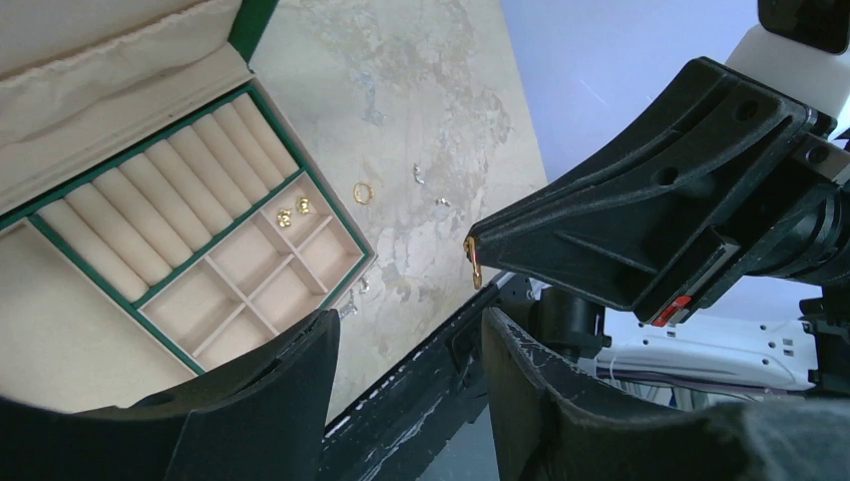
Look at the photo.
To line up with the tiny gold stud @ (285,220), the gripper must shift left.
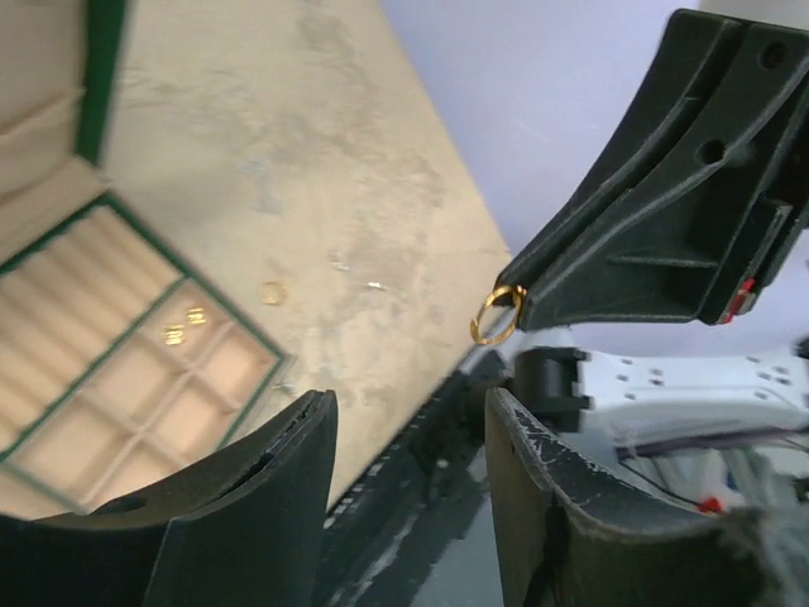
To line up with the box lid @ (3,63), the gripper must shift left.
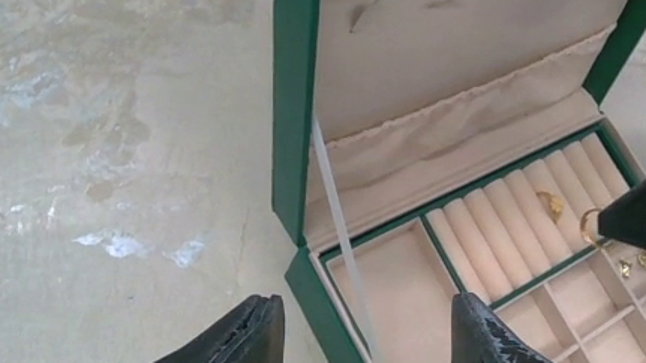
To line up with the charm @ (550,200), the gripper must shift right.
